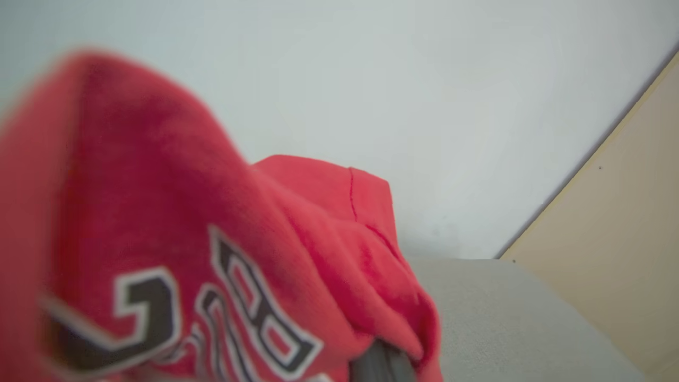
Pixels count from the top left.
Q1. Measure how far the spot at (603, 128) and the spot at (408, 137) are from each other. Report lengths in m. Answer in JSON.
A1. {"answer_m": 0.62}

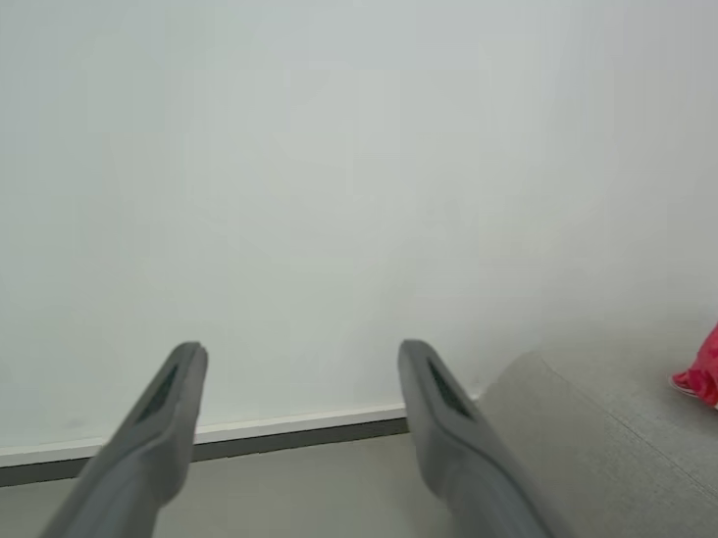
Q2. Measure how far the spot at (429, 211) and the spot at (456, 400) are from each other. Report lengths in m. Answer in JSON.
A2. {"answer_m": 0.66}

